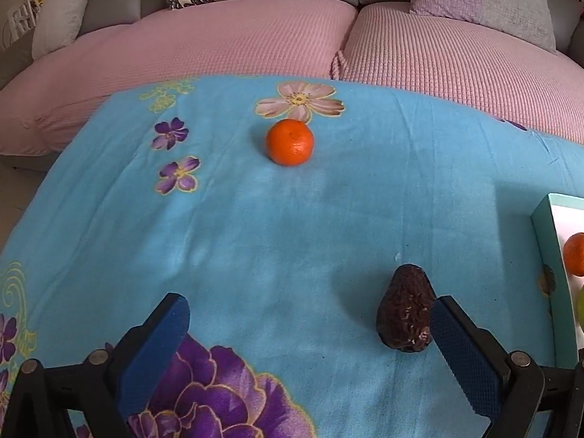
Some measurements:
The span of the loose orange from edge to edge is 4 cm.
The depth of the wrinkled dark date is 13 cm.
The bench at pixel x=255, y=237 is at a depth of 19 cm.
